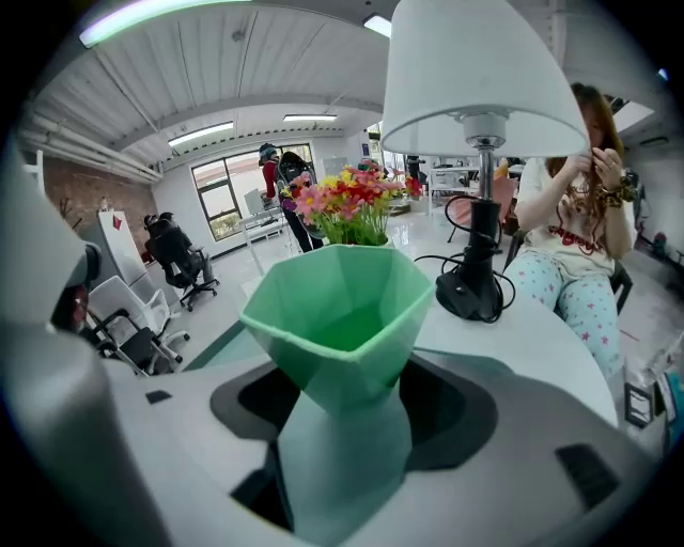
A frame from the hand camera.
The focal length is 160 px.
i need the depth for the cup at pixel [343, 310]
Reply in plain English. That's 0.101 meters.
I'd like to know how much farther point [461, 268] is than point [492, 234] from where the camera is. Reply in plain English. 0.038 meters more distance.
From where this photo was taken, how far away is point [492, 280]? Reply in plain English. That's 0.162 meters.
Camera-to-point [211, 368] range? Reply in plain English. Depth: 0.156 meters.
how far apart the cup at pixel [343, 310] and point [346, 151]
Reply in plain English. It comes to 5.802 meters.
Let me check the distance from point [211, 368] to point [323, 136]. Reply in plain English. Roughly 5.585 meters in a straight line.
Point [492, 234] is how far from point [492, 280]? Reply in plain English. My estimate is 0.060 meters.
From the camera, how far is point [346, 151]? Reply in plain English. Its depth is about 4.416 meters.
